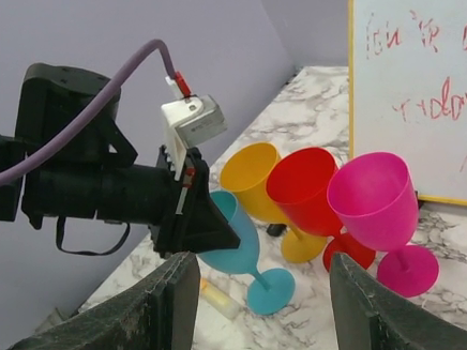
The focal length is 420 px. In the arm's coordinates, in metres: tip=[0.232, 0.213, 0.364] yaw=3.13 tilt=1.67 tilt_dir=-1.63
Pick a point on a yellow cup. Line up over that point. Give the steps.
Yellow cup: at (245, 172)
Where the gripper would land: below the picture
Error right in the picture ≈ -0.134 m
Error up in the picture ≈ 0.346 m
Picture right, in the arm's axes = (cos(yaw), sin(yaw)) = (cos(3.13), sin(3.13)) = (-1.000, 0.012)
Picture up, in the arm's axes = (-sin(yaw), cos(yaw)) = (-0.012, -1.000)
Move = error right · picture right + error up · picture up = -0.134 · (-1.000, 0.012) + 0.346 · (-0.012, -1.000) = (0.130, -0.348) m
Target = tip + move = (0.232, 0.213) + (0.130, -0.348) = (0.362, -0.135) m
Length of the move = √(0.130² + (-0.348)²) = 0.371 m
Lined up before the move (within 0.02 m)? 0.371 ≥ 0.02, so no
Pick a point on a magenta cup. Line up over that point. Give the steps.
Magenta cup: at (372, 195)
Where the gripper would land: below the picture
Error right in the picture ≈ 0.017 m
Error up in the picture ≈ 0.253 m
Picture right, in the arm's axes = (cos(yaw), sin(yaw)) = (cos(3.13), sin(3.13)) = (-1.000, 0.012)
Picture up, in the arm's axes = (-sin(yaw), cos(yaw)) = (-0.012, -1.000)
Move = error right · picture right + error up · picture up = 0.017 · (-1.000, 0.012) + 0.253 · (-0.012, -1.000) = (-0.020, -0.253) m
Target = tip + move = (0.232, 0.213) + (-0.020, -0.253) = (0.212, -0.040) m
Length of the move = √((-0.020)² + (-0.253)²) = 0.254 m
Lined up before the move (within 0.02 m)? 0.254 ≥ 0.02, so no
